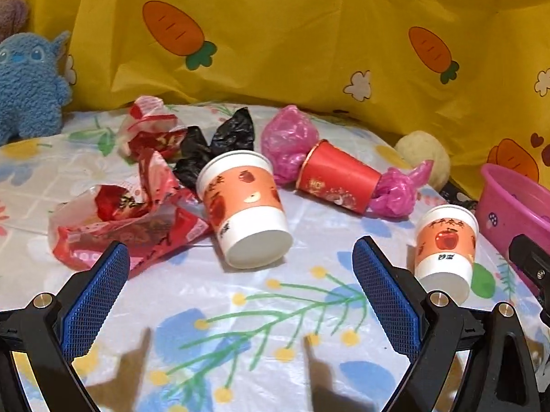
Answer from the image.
To set a sponge in the opposite half of the image from the part of the yellow carrot-print cloth at (x=446, y=5), should the robot put it in the left or right half?
Answer: left
With the origin at the red paper cup at (x=330, y=174) and x increasing to the left in the image, is the orange apple-print cup at (x=235, y=187)'s x coordinate positive or negative?
Answer: positive
To pan the camera from the orange apple-print cup at (x=235, y=187) toward the red paper cup at (x=330, y=174), which way should it not turn, left or right?
Answer: left
Would shoving the yellow carrot-print cloth at (x=446, y=5) rightward bring it closer to the middle of the picture?
Answer: no
